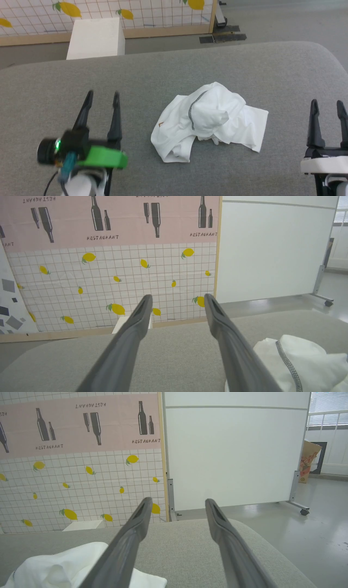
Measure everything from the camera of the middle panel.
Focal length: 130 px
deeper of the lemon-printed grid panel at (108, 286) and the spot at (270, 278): The spot at (270, 278)
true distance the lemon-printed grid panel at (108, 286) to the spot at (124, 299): 13.1 centimetres
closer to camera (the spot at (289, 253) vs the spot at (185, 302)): The spot at (185, 302)
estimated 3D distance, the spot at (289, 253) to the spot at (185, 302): 104.5 centimetres
